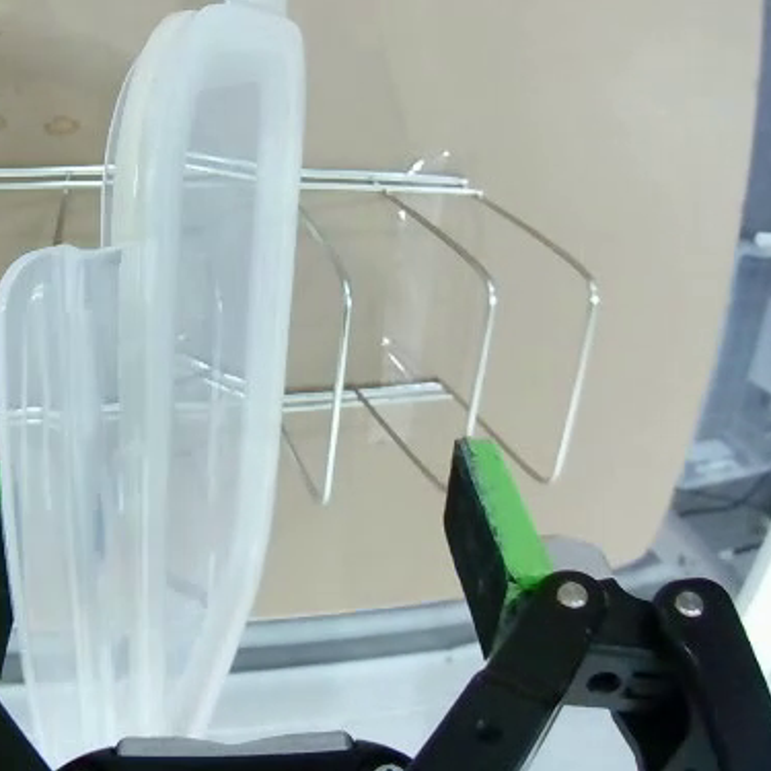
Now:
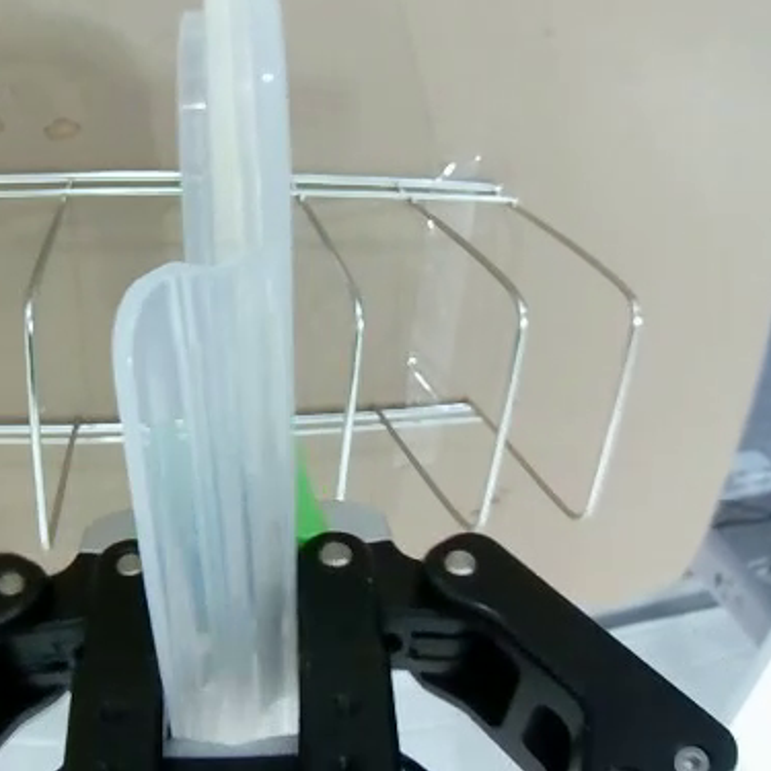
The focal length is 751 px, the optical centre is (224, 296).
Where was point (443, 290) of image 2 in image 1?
[415, 275]
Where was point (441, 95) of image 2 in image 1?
[413, 95]
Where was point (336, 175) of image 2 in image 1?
[317, 169]
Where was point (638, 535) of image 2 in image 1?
[601, 506]
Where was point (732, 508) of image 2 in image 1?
[696, 497]
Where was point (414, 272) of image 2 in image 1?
[388, 258]
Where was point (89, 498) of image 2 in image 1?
hidden
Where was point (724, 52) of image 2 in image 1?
[677, 54]
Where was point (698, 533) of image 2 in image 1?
[658, 505]
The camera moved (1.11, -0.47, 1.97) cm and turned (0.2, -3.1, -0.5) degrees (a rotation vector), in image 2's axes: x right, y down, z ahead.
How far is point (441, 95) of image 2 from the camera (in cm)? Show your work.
In image 1: (413, 95)
Lens distortion: too large to triangulate
Depth ≈ 24.2 cm
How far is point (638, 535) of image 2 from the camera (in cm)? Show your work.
In image 1: (601, 506)
Lens distortion: too large to triangulate
Depth ≈ 31.7 cm
